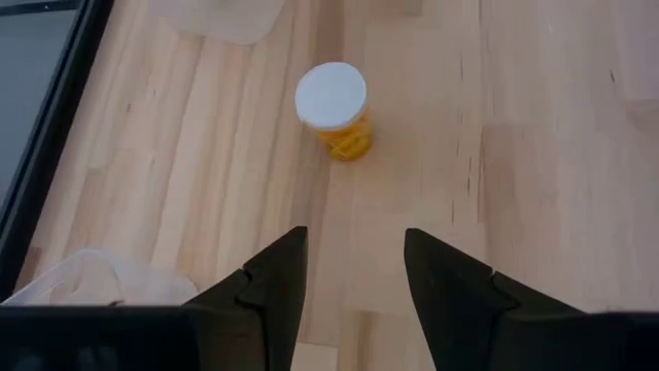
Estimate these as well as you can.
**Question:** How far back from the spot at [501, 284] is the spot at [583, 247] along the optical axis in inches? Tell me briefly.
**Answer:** Around 5.6 inches, I think.

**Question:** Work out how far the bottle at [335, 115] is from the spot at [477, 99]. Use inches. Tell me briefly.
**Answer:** About 4.9 inches, straight-line.

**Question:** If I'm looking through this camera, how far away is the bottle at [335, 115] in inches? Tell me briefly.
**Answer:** About 7.9 inches.

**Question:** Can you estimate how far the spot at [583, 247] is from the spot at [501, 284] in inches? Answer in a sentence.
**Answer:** That's roughly 7.6 inches.

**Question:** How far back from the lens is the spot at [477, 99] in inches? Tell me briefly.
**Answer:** 10.0 inches or so.

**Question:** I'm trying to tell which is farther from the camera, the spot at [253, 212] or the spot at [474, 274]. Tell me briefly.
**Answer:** Looks like the spot at [253, 212].

